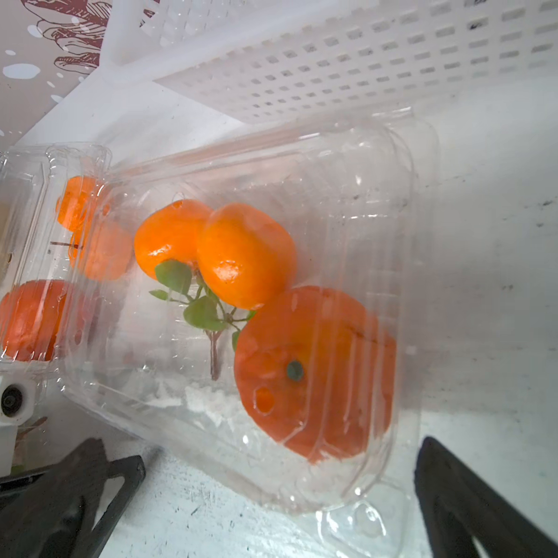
- move needed by the fingertips to reach the white perforated basket @ (406, 51), gripper frame
Answer in centimetres. A rough figure will do.
= right by 7, up by 11, forward by 11
- Compute the x-y correction (gripper frame, no approach) needed to point the gripper at the large orange @ (167, 233). Answer in centimetres. A rough figure will do.
= left by 6, up by 2
- How much more forward travel do the fingers need to be level with the large orange @ (167, 233) (centimetres)? A rough figure will do.
= 12
